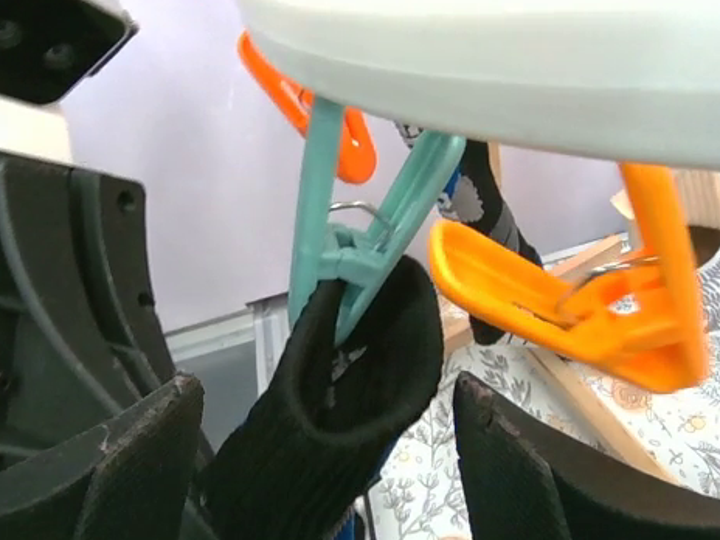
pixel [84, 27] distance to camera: 172 millimetres.
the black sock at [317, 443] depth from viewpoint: 101 millimetres.
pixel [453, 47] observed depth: 86 millimetres.
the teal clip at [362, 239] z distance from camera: 124 millimetres.
